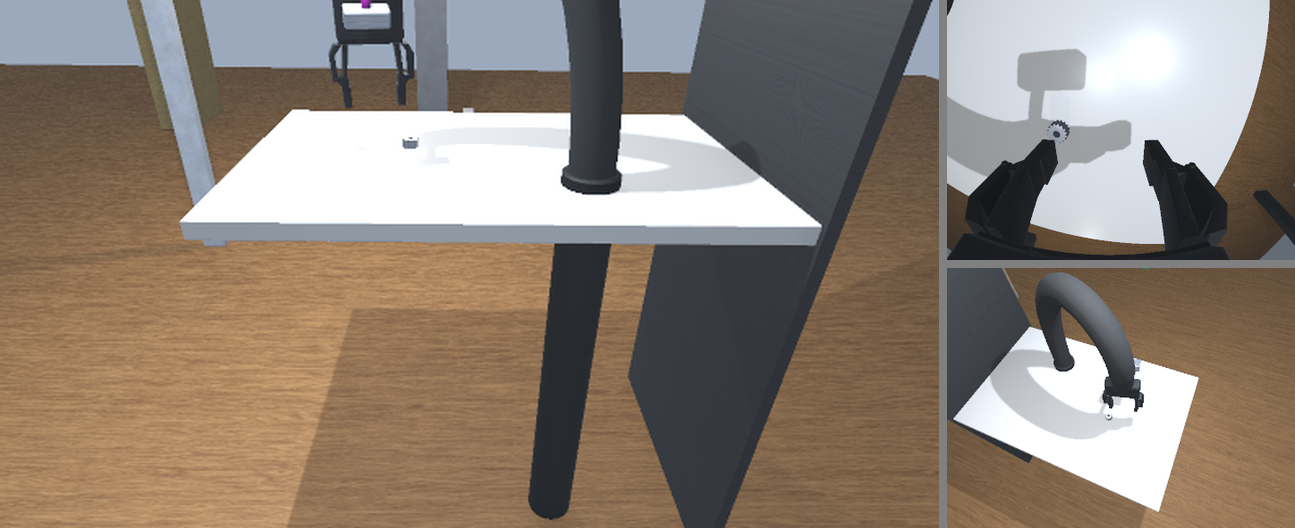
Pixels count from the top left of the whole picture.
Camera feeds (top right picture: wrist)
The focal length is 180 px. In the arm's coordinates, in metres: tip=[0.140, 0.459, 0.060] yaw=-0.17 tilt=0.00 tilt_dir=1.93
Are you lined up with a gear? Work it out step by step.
Gear: at (1056, 135)
Going straight down, the gripper lands at: (1103, 121)
Offset right in the picture ≈ -0.060 m
Offset up in the picture ≈ -0.014 m
Picture right, in the arm's axes = (cos(yaw), sin(yaw)) = (cos(-0.17), sin(-0.17)) = (0.986, -0.169)
Picture up, in the arm's axes = (-sin(yaw), cos(yaw)) = (0.169, 0.986)
Move = offset right × picture right + offset up × picture up = -0.060 × (0.986, -0.169) + (-0.014) × (0.169, 0.986) = (-0.062, -0.004) m
New position = tip + move = (0.140, 0.459) + (-0.062, -0.004) = (0.078, 0.455) m
Length of the move = √((-0.062)² + (-0.004)²) = 0.062 m
Lined up (within 0.02 m)? 0.062 ≥ 0.02, so no
